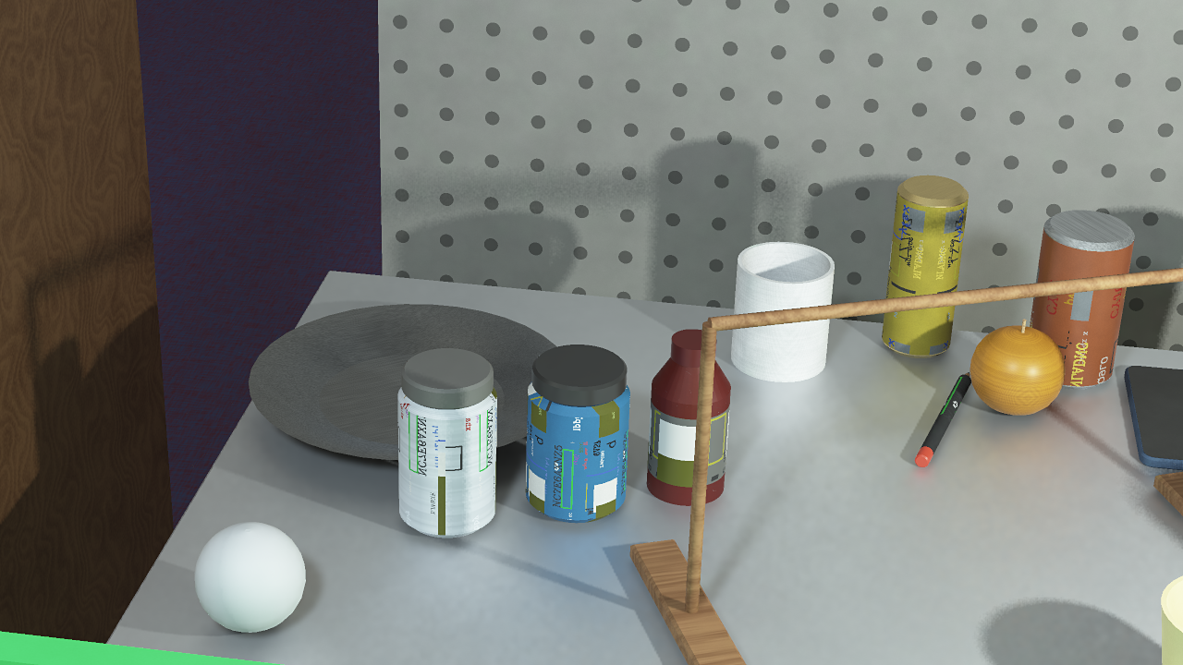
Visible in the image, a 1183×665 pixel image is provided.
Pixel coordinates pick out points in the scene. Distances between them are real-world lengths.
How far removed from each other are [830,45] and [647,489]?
537 millimetres

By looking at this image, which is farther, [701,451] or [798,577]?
[798,577]

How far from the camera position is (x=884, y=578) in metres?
1.368

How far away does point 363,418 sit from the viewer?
1.521 meters

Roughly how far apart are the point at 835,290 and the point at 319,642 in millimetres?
782

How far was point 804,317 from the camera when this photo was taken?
1.229m

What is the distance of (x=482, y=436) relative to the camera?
4.476 feet

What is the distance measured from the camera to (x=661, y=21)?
6.029 feet

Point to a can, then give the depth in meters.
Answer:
(1083, 313), 1.567 meters

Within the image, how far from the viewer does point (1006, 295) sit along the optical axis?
1262 millimetres

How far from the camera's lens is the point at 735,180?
1895mm

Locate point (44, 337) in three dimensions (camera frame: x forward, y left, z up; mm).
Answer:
(1548, 398, -4)

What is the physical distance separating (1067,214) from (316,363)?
57.1 centimetres

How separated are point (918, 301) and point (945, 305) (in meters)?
0.018

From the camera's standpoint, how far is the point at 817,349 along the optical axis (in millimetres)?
1597

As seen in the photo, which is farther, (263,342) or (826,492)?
(263,342)

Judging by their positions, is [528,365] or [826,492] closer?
[826,492]

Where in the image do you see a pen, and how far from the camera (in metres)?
(943, 420), 1.533 metres

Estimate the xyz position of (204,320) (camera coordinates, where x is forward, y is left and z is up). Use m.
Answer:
(3.419, 0.622, 0.019)
